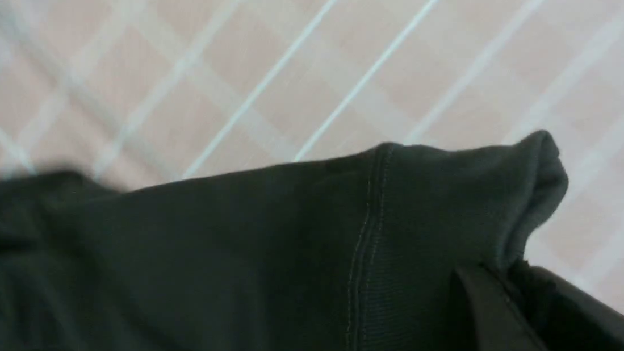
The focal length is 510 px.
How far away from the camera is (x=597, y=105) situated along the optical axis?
273 mm

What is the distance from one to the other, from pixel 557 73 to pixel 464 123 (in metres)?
0.054

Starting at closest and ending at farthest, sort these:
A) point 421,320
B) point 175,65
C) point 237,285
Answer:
1. point 421,320
2. point 237,285
3. point 175,65

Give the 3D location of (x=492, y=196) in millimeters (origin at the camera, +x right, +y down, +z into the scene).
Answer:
(42, 5, 120)

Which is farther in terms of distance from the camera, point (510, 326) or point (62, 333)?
point (62, 333)

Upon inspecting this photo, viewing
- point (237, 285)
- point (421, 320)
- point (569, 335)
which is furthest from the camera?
point (237, 285)

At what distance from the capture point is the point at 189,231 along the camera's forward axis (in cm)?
25.6

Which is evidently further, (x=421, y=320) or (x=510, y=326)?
(x=421, y=320)

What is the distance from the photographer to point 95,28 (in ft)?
0.909

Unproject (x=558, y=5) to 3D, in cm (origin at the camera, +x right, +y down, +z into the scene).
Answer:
(12.8, -8.8, 27.0)

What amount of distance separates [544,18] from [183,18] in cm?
19.0

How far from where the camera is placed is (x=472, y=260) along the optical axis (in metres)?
0.116

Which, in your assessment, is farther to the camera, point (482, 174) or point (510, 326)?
point (482, 174)

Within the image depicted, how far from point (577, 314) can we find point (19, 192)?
0.277 m

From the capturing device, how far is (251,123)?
0.278m

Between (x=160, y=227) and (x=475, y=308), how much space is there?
19.2 centimetres

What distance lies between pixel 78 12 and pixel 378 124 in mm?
173

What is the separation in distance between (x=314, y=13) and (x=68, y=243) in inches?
6.87

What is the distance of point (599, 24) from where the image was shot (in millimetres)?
270

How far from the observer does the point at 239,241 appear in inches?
9.84

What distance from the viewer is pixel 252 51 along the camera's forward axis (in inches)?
10.89

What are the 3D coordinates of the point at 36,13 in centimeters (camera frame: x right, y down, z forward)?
(-14.9, -8.8, 27.7)

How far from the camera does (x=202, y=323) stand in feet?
0.785
